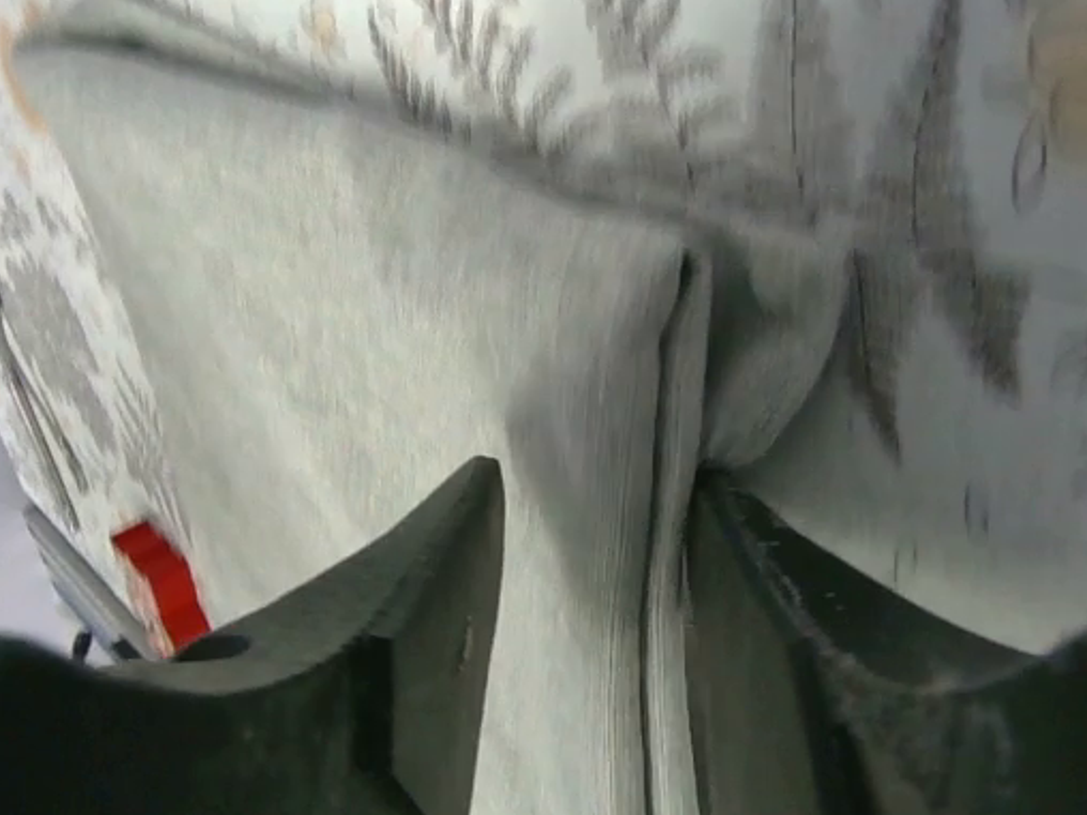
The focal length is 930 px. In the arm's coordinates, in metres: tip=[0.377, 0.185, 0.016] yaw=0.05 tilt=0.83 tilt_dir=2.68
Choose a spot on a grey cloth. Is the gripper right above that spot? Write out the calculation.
Grey cloth: at (405, 313)
Spot straight below the gripper: (594, 475)
Offset right in the image ≈ -0.054 m
Offset up in the image ≈ 0.011 m
Image right, in the arm's axes = (cos(yaw), sin(yaw)) = (cos(0.05), sin(0.05)) = (0.999, 0.050)
Image up, in the arm's axes = (-sin(yaw), cos(yaw)) = (-0.050, 0.999)
Move = offset right × image right + offset up × image up = -0.054 × (0.999, 0.050) + 0.011 × (-0.050, 0.999) = (-0.054, 0.008) m
New position = tip + move = (0.377, 0.185) + (-0.054, 0.008) = (0.323, 0.193) m
Distance to move = √((-0.054)² + 0.008²) = 0.055 m
Lined up (within 0.02 m)? 0.055 ≥ 0.02, so no
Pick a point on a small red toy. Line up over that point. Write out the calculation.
Small red toy: at (159, 576)
Spot straight below the gripper: (594, 475)
Offset right in the image ≈ -0.284 m
Offset up in the image ≈ -0.199 m
Image right, in the arm's axes = (cos(yaw), sin(yaw)) = (cos(0.05), sin(0.05)) = (0.999, 0.050)
Image up, in the arm's axes = (-sin(yaw), cos(yaw)) = (-0.050, 0.999)
Move = offset right × image right + offset up × image up = -0.284 × (0.999, 0.050) + (-0.199) × (-0.050, 0.999) = (-0.274, -0.213) m
New position = tip + move = (0.377, 0.185) + (-0.274, -0.213) = (0.103, -0.028) m
Distance to move = √((-0.274)² + (-0.213)²) = 0.347 m
Lined up before moving (within 0.02 m)? 0.347 ≥ 0.02, so no
